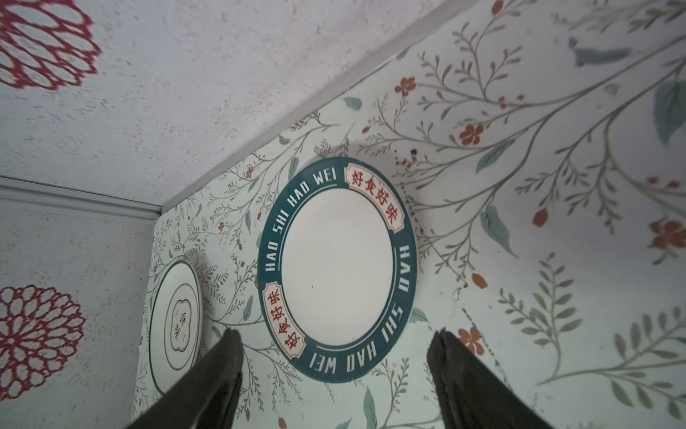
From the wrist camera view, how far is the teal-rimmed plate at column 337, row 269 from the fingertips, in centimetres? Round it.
13 centimetres
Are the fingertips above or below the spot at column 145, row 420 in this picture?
above
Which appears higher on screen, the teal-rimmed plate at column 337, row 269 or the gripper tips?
the teal-rimmed plate at column 337, row 269
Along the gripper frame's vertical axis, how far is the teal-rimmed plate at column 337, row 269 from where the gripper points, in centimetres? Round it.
6 centimetres down
